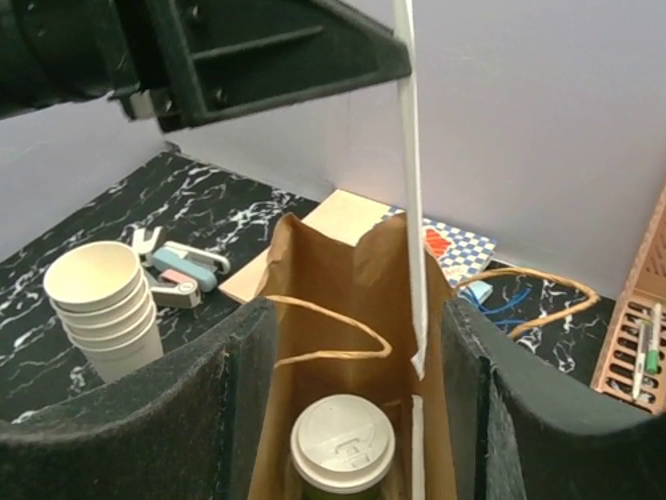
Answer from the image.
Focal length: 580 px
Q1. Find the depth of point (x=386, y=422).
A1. It's roughly 50.2 centimeters from the lens.

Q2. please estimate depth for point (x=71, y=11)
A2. 21.4 centimeters or so.

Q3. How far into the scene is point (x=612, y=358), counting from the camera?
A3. Roughly 67.9 centimeters from the viewpoint.

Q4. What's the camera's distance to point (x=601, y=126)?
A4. Depth: 65.9 centimeters.

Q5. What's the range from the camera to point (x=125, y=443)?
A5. It's about 6.4 centimeters away.

